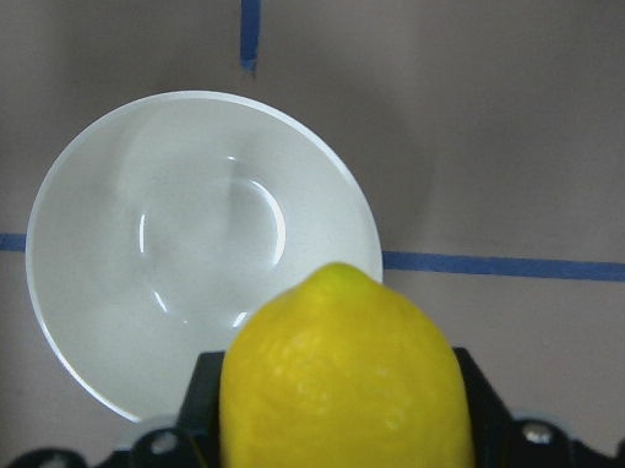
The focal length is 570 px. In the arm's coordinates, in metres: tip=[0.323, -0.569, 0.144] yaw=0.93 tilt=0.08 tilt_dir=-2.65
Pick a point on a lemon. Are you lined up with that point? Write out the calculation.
Lemon: at (342, 376)
Spot straight below the gripper: (333, 260)
Gap right in the picture ≈ 0.003 m
Gap up in the picture ≈ 0.017 m, after correcting for the viewing angle (in raw pixels, the point is below the landing spot)
Picture right, in the arm's axes = (cos(yaw), sin(yaw)) = (cos(0.93), sin(0.93)) = (0.598, 0.802)
Picture up, in the arm's axes = (-sin(yaw), cos(yaw)) = (-0.802, 0.598)
Move = gap right · picture right + gap up · picture up = 0.003 · (0.598, 0.802) + 0.017 · (-0.802, 0.598) = (-0.012, 0.013) m
Target = tip + move = (0.323, -0.569) + (-0.012, 0.013) = (0.311, -0.556) m
Distance to move = √((-0.012)² + 0.013²) = 0.018 m
Lined up (within 0.02 m)? 0.018 < 0.02, so yes
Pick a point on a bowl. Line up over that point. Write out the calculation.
Bowl: at (195, 203)
Spot straight below the gripper: (333, 260)
Gap right in the picture ≈ -0.072 m
Gap up in the picture ≈ 0.033 m
Picture right, in the arm's axes = (cos(yaw), sin(yaw)) = (cos(0.93), sin(0.93)) = (0.598, 0.802)
Picture up, in the arm's axes = (-sin(yaw), cos(yaw)) = (-0.802, 0.598)
Move = gap right · picture right + gap up · picture up = -0.072 · (0.598, 0.802) + 0.033 · (-0.802, 0.598) = (-0.070, -0.038) m
Target = tip + move = (0.323, -0.569) + (-0.070, -0.038) = (0.253, -0.607) m
Distance to move = √((-0.070)² + (-0.038)²) = 0.080 m
Lined up before the move (within 0.02 m)? 0.080 ≥ 0.02, so no
